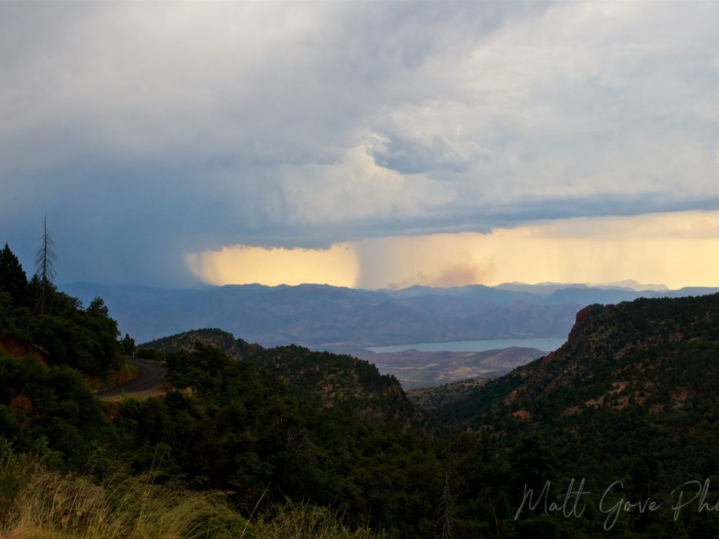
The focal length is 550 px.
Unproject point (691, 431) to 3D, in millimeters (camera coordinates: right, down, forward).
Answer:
(23472, 11468, 38277)

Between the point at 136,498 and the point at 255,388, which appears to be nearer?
the point at 136,498

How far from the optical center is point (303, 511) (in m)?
10.0

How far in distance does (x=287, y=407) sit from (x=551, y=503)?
1452 cm

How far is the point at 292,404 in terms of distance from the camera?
3150cm

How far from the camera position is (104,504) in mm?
8058

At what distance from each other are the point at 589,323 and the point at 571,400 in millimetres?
24645

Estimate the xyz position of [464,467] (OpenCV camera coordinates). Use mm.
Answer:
(6702, 12656, 34810)

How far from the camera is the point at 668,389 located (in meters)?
48.2

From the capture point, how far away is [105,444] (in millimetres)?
18502

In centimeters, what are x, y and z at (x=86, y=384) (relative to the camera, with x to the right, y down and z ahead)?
(-1128, 475, 2261)

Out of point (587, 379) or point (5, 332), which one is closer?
point (5, 332)

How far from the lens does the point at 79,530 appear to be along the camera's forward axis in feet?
22.8

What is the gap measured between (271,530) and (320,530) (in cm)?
93

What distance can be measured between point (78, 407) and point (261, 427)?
30.0 feet

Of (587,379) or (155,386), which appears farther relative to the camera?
(587,379)

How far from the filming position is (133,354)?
50760 mm

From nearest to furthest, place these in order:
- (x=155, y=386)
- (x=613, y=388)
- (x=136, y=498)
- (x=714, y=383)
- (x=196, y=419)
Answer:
(x=136, y=498), (x=196, y=419), (x=155, y=386), (x=714, y=383), (x=613, y=388)

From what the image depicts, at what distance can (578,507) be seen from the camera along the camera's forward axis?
27.6 m

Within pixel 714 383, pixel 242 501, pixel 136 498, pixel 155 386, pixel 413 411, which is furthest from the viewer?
pixel 413 411

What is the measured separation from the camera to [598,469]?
3837cm

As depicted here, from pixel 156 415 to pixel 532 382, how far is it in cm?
6344

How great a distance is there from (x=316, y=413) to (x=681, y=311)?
52.1 meters
